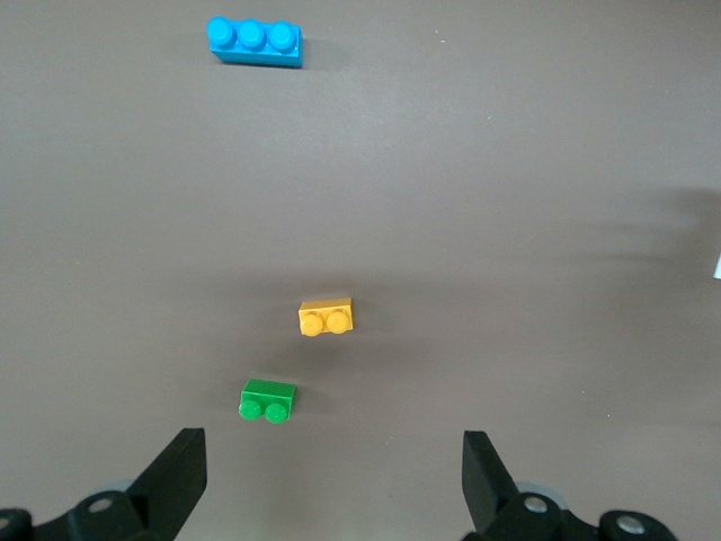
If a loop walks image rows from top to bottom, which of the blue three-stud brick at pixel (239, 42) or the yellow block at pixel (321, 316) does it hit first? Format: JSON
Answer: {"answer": "the blue three-stud brick"}
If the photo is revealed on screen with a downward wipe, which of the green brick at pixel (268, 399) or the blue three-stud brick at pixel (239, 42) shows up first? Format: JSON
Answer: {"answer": "the blue three-stud brick"}
